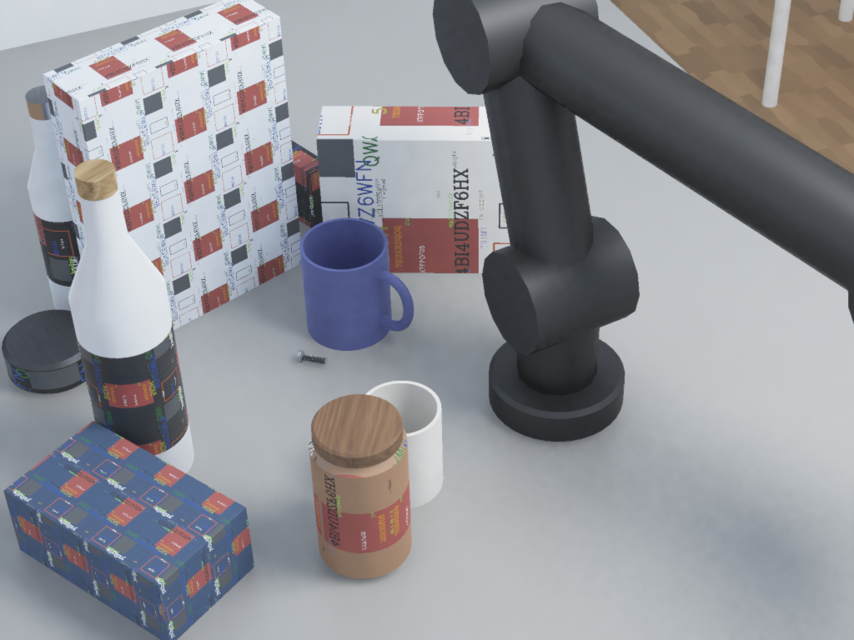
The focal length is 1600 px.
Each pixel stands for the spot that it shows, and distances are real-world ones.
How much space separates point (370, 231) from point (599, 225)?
0.243 meters

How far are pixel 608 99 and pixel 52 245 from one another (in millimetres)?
565

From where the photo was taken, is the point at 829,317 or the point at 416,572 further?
the point at 829,317

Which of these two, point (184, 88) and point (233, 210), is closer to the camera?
point (184, 88)

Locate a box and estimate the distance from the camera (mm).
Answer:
[131, 530], 1216 mm

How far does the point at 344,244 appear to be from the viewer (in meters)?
1.492

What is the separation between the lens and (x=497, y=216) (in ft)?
4.959

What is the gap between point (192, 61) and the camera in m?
1.359

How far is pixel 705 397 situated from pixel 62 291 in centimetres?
60.0

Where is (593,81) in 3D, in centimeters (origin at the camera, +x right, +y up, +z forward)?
(12.3, 17.6, 118.0)

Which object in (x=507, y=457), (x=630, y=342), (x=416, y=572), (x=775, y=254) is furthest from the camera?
(x=775, y=254)

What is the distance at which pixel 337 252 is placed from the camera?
1497 millimetres

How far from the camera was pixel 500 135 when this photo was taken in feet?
4.154

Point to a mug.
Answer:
(353, 293)

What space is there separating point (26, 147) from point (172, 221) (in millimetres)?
389

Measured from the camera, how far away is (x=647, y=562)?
1271mm

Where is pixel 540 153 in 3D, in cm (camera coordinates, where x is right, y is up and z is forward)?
(8.9, 13.1, 125.9)

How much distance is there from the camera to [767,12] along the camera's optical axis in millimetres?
3336

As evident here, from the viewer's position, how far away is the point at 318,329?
1.471 metres
